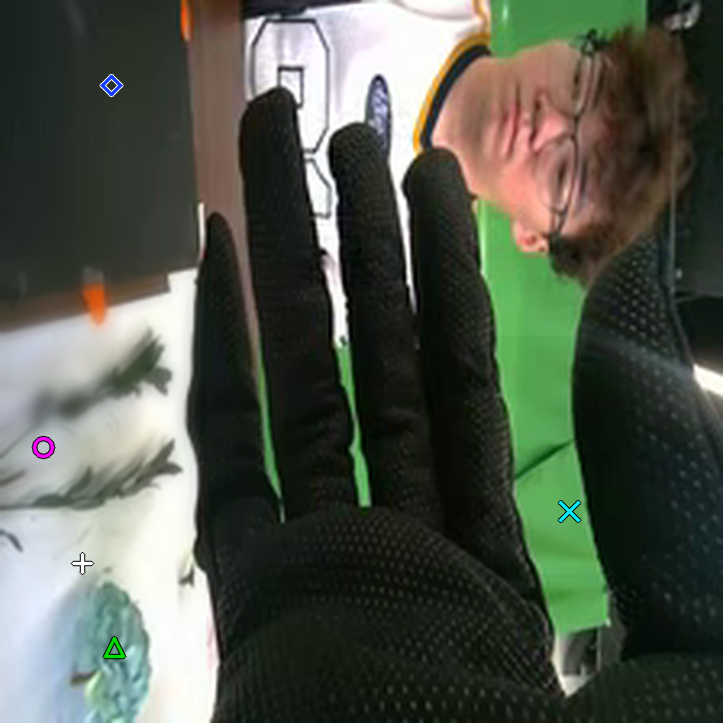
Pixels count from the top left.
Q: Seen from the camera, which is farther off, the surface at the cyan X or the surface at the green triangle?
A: surface at the cyan X
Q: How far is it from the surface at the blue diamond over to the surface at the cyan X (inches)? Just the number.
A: 57.9
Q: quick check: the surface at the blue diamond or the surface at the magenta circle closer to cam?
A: surface at the magenta circle
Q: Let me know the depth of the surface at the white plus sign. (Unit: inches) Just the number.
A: 7.5
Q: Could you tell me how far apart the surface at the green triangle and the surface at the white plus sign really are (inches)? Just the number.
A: 1.3
